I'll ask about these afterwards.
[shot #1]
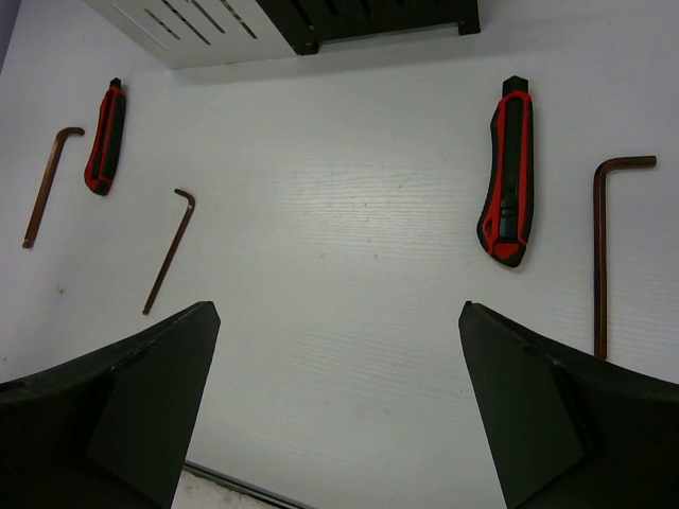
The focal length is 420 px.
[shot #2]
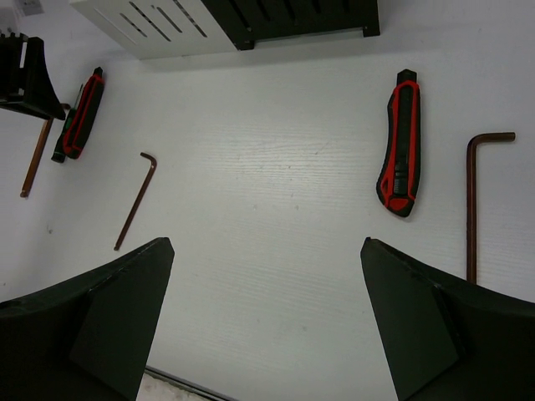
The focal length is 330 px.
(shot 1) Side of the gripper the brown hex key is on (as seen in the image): right
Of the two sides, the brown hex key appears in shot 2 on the right.
